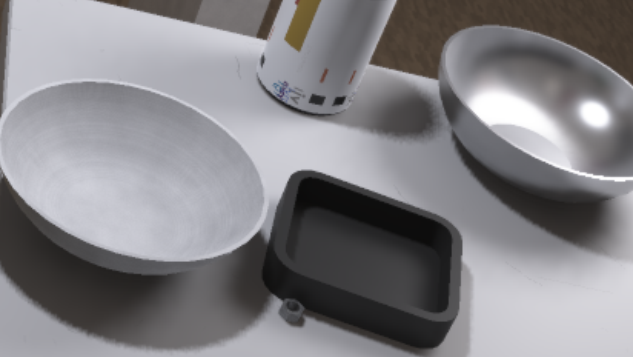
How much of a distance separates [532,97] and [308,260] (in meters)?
0.32

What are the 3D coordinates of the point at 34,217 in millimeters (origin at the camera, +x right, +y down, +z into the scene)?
(-155, 21, 836)

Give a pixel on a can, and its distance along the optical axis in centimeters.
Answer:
(328,25), 103.3 centimeters

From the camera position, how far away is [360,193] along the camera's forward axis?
0.98 metres

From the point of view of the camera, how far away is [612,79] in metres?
1.17

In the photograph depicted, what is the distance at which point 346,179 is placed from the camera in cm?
103.4

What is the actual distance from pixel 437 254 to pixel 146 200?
0.20 meters

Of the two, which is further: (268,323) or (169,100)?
(169,100)

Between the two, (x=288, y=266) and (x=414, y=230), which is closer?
(x=288, y=266)

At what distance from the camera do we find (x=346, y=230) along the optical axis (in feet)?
3.23

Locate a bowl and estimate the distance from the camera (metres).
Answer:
(549, 116), 1.179 metres

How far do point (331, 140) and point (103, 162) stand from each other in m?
0.19

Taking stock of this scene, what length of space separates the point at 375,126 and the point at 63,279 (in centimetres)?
31.7

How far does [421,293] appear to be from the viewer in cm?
95.9

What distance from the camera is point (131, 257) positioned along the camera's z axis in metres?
0.83

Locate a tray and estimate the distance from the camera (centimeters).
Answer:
(364, 259), 96.6 centimeters

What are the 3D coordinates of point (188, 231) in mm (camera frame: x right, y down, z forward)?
(-78, 32, 924)

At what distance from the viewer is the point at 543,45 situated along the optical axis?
46.44 inches

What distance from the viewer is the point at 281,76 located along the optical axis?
106.6 cm

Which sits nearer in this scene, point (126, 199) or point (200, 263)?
point (200, 263)
